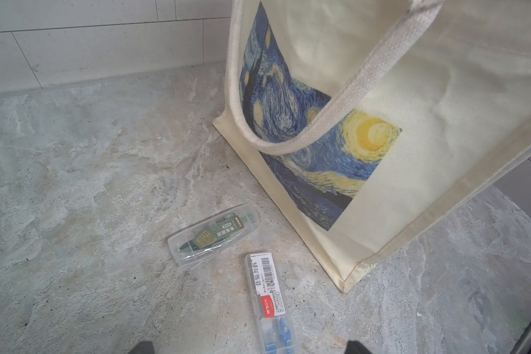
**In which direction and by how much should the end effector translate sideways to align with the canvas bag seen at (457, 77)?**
It's 5.0 inches right.

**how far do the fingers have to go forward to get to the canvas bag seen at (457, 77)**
About 4.1 inches.

